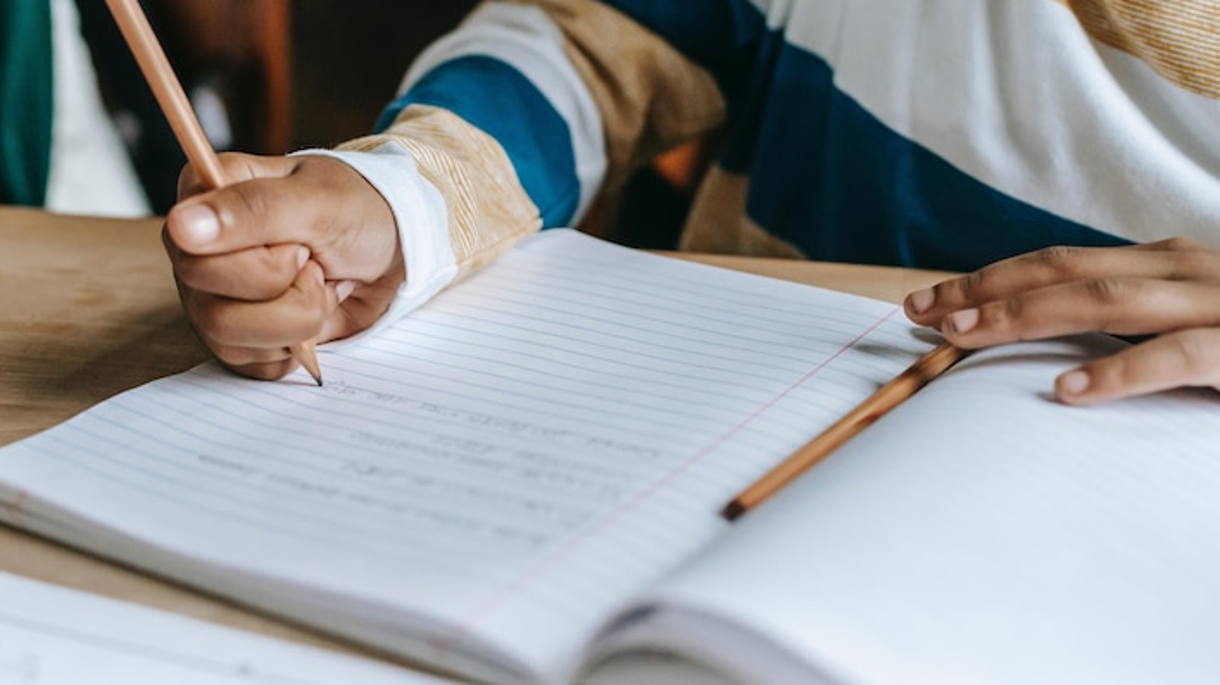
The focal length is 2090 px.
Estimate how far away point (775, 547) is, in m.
0.52
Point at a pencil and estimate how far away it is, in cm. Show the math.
Position in the image: (846, 427)
Endpoints: (723, 516), (958, 347)
Span in the image = √((958 - 723)² + (516 - 347)²) = 289 px
True span ≈ 8.3 cm
Depth = focal length · true span / span in the image = 2090 · 8.3 / 289 = 60.0 cm
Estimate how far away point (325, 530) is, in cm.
54.5
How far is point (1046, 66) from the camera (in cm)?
80.0
